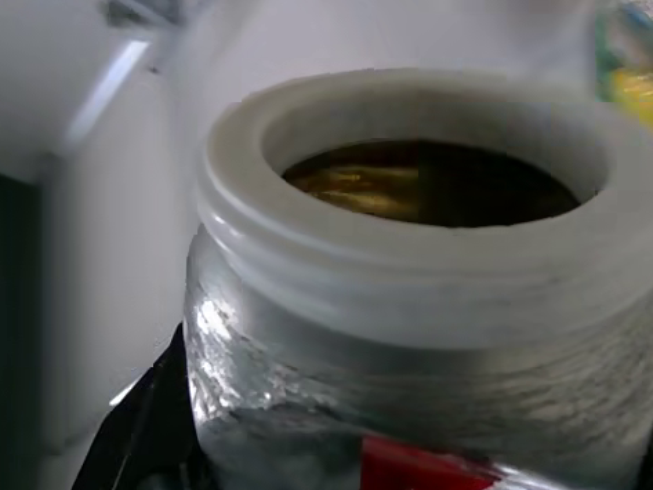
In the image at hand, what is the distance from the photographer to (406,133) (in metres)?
0.066

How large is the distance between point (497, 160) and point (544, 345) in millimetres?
24

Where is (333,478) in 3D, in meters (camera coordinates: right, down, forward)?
(0.001, 0.024, 0.056)

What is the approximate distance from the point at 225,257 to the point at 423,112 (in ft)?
0.096

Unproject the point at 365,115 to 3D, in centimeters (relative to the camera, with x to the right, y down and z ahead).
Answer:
(0.5, -1.5, 6.5)

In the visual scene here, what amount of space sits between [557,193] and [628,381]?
22 mm

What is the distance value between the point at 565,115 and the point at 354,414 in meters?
0.040

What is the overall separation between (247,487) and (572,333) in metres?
0.039

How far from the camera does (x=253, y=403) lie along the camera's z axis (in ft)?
0.186

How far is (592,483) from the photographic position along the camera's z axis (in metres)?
0.056

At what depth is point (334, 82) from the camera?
0.066 metres

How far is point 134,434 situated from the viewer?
6.2 cm

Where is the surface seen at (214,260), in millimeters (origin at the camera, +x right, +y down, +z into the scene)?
(-12, 2, 56)

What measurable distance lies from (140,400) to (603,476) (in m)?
0.053

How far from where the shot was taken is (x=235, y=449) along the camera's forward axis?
5.9 cm

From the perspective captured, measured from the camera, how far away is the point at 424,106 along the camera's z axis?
65 mm

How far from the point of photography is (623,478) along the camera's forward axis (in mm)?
59

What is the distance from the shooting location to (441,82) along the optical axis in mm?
65
